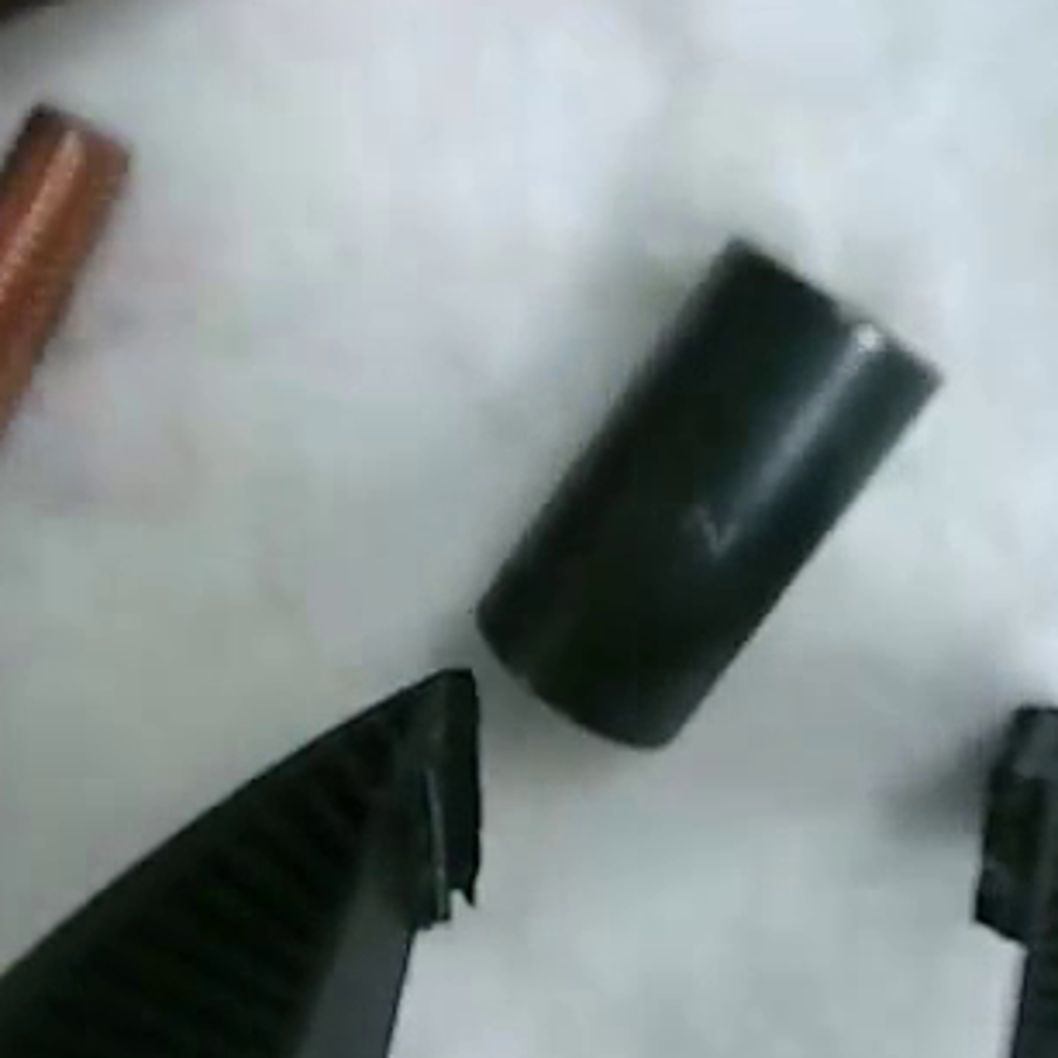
### how wide would u say the lone black sleeve is
[m] Leave out the unit.
0.019

### At what distance from the camera does the lone black sleeve appear? [m] Leave out the unit.
0.117

### Please tell me how long the lone black sleeve is. [m] Leave out the unit.
0.038

